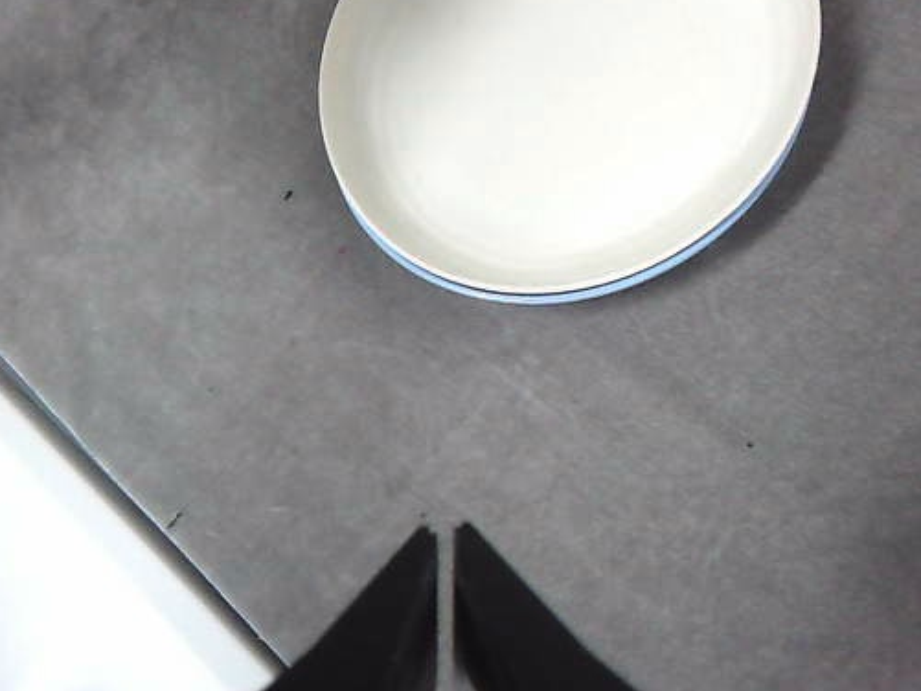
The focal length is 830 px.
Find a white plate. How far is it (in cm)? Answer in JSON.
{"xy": [563, 98], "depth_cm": 35.7}
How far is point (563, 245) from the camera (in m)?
0.334
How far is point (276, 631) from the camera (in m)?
0.336
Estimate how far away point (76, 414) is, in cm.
39.2
